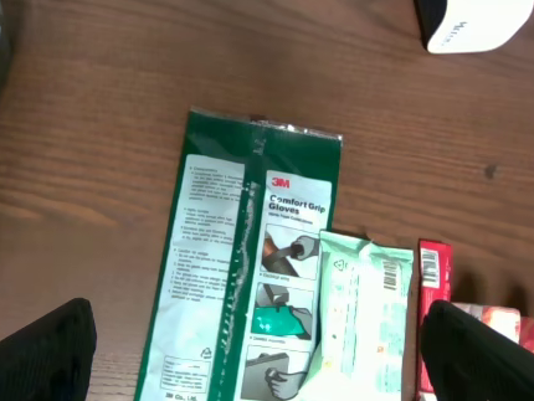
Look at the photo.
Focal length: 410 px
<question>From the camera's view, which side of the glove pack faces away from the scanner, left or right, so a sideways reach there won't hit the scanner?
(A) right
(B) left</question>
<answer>(B) left</answer>
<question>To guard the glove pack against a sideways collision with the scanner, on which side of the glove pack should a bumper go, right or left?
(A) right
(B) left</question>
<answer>(A) right</answer>
